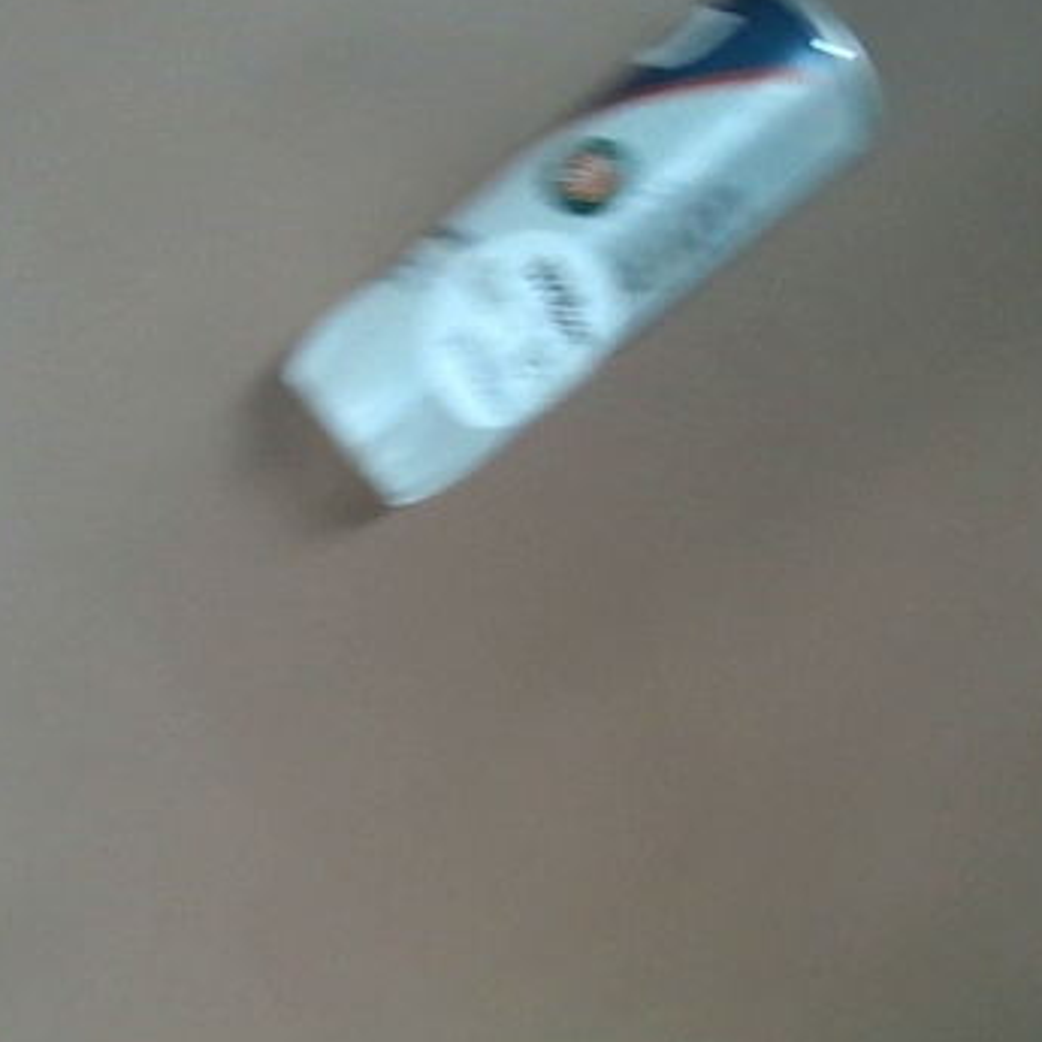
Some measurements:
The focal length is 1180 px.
[request] Depth estimate for the can @ (584, 243), please.
[reply] 39.4 cm.
[request] Give me the longest visible dimension of the can @ (584, 243).
[reply] 22.0 cm.
[request] narrower than 5 cm, the can @ (584, 243)?
[reply] No.
